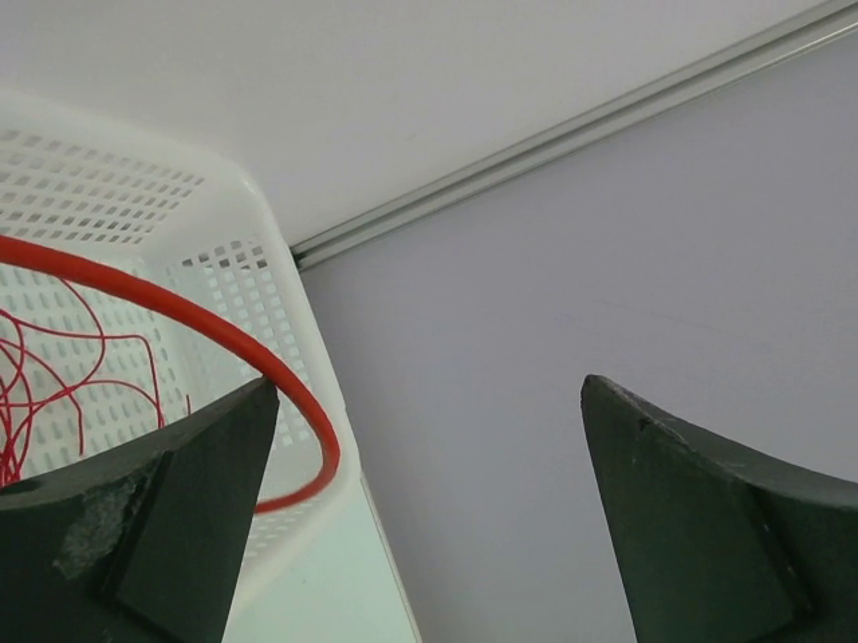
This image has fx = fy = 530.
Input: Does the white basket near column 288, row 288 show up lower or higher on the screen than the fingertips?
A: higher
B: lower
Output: A
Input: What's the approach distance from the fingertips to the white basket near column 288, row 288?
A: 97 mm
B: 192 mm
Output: B
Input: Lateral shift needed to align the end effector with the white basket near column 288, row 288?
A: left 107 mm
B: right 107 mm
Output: A
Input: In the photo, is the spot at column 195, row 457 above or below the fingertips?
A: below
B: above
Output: A
